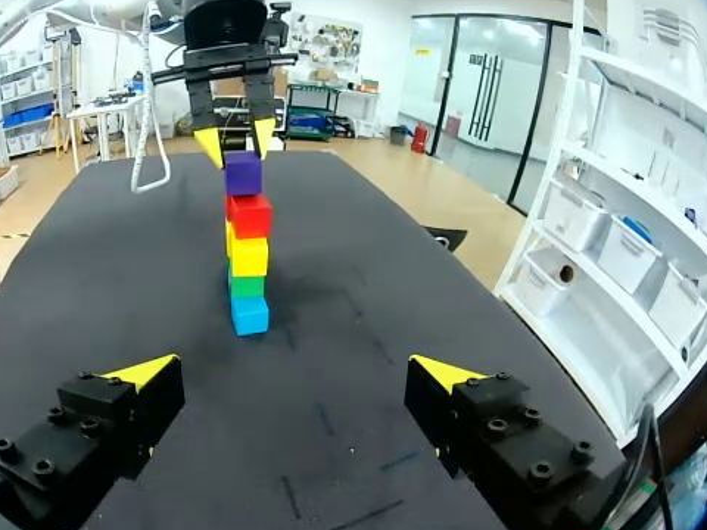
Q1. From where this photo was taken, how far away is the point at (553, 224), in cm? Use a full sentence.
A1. In this image, the depth of the point at (553, 224) is roughly 120 centimeters.

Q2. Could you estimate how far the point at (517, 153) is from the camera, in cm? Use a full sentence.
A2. From where the picture was taken, the point at (517, 153) is about 326 centimeters away.

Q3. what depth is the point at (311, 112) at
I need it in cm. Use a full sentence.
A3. Relative to the camera, the point at (311, 112) sits at a depth of 413 centimeters.

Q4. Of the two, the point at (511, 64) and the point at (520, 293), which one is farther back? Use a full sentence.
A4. In terms of distance to the camera, between the point at (511, 64) and the point at (520, 293) the larger belongs to the point at (511, 64).

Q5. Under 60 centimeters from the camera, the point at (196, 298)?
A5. yep

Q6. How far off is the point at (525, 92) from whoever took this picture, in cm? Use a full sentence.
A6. Looking through the camera, the point at (525, 92) is about 292 centimeters away.

